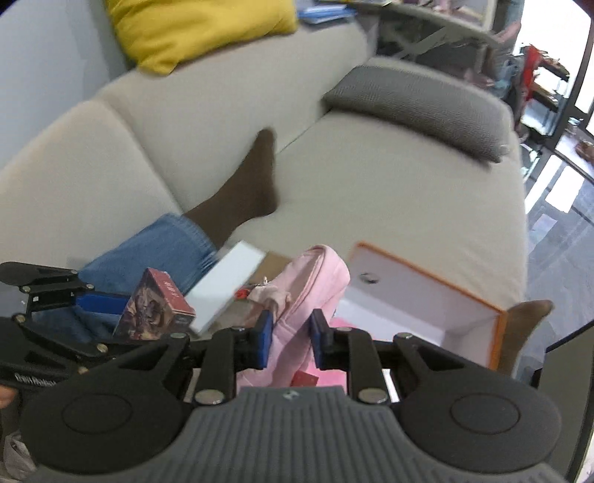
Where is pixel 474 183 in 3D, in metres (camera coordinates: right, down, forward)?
(0.447, -0.169, 0.553)

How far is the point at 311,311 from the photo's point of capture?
0.471 feet

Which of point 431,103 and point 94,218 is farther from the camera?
point 431,103

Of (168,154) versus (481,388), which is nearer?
(481,388)

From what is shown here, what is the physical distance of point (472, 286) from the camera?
0.415 m

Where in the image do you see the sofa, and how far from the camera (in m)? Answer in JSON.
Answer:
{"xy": [371, 193], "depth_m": 0.537}

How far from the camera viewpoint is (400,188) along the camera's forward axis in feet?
1.787

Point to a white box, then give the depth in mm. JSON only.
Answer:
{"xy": [227, 286], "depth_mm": 403}

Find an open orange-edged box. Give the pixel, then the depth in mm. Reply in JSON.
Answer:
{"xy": [427, 294], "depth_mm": 315}

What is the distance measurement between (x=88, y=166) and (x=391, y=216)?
0.549 meters

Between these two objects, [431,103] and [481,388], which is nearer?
[481,388]

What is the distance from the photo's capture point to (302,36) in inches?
21.13

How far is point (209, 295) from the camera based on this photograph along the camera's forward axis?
394 millimetres

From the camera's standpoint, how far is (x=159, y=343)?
0.082 meters

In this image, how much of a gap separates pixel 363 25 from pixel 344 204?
69.0 cm

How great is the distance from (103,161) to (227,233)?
10.04 inches

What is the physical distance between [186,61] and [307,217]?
39.3 centimetres

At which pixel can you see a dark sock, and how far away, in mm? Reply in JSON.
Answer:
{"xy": [241, 185], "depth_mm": 509}

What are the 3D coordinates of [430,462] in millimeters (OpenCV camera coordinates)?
(24, 37, 34)

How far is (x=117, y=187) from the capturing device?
0.390 meters

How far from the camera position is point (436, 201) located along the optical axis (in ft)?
1.715

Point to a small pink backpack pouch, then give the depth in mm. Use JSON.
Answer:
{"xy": [297, 297], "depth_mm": 146}
